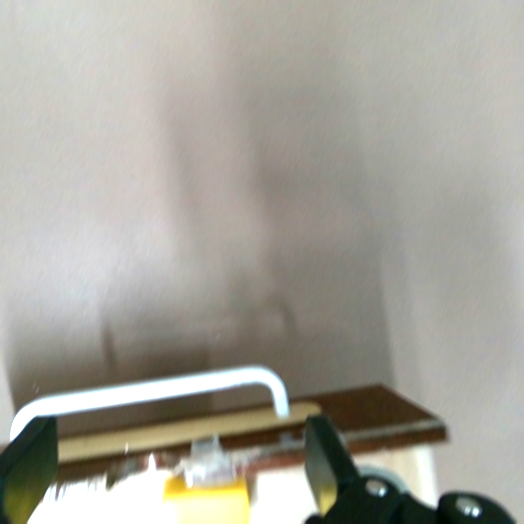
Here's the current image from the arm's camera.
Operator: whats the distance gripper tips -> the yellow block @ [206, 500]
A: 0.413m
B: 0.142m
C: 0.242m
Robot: B
